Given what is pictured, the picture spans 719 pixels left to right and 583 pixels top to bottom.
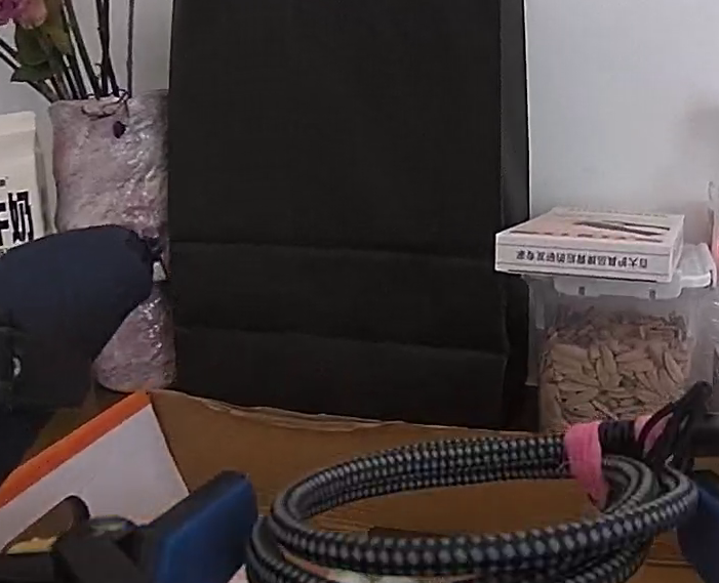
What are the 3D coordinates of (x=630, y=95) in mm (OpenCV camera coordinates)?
(198, -147, 530)

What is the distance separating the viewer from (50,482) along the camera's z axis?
34.2 cm

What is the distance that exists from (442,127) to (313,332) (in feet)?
0.56

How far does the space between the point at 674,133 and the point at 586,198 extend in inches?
3.32

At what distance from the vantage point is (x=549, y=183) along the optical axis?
0.57 meters

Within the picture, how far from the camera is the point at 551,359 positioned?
0.47 metres

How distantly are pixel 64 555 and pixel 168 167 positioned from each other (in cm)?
49.9

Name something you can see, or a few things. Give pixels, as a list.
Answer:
- coiled braided cable (468, 548)

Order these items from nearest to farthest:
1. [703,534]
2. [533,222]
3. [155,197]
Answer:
[703,534] → [533,222] → [155,197]

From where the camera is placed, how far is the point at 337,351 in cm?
53.3

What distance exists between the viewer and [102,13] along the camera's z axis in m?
0.51

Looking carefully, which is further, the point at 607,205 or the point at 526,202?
the point at 607,205

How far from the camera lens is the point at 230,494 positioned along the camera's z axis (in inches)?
4.92

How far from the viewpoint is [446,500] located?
0.38 m

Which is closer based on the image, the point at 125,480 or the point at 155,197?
the point at 125,480

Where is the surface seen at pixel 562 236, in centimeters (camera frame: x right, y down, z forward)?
(11.0, -3.0, 40.5)

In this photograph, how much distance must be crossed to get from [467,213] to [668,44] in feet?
0.69

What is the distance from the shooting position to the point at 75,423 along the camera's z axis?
0.56 meters
